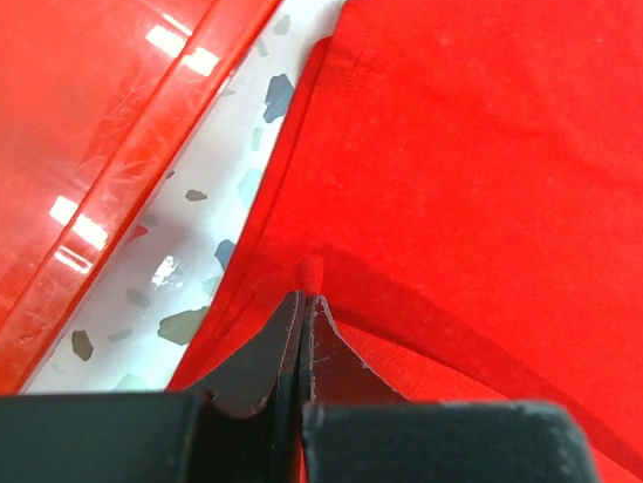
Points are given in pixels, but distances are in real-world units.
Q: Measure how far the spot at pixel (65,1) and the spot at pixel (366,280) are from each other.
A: about 17.1cm
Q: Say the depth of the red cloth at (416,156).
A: about 20.7cm
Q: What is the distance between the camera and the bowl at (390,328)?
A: not in frame
